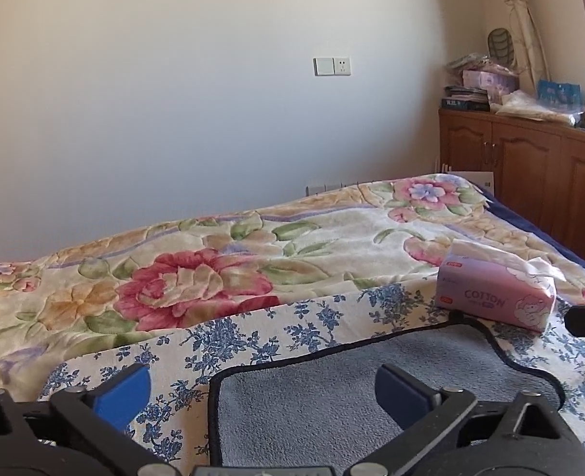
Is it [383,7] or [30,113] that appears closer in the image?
[30,113]

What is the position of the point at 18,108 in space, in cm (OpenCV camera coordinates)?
(-119.8, -63.7, 118.8)

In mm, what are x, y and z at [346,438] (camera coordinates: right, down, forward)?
(46, 157, 253)

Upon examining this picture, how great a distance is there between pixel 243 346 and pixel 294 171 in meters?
1.340

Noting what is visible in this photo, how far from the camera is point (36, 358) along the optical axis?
403 millimetres

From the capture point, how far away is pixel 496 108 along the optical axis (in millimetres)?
1367

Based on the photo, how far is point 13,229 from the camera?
1354mm

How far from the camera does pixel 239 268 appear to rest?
0.640 m

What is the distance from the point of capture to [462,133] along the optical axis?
5.333ft

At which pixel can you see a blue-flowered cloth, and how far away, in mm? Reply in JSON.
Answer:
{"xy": [261, 330], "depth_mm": 426}

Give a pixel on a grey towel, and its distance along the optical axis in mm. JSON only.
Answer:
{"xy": [310, 404], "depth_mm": 296}

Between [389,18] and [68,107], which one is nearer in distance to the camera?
[68,107]

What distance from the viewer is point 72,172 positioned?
1.377m

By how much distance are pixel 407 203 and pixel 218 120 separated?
0.968m

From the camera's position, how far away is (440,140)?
180.4 cm

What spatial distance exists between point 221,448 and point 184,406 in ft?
0.271

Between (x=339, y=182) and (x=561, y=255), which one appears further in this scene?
(x=339, y=182)

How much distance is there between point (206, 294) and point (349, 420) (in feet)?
1.168

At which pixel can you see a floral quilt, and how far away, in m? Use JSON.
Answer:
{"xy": [189, 282], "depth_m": 0.610}

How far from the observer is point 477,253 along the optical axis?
39.1 cm

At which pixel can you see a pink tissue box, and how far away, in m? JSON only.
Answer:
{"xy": [495, 292], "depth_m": 0.384}
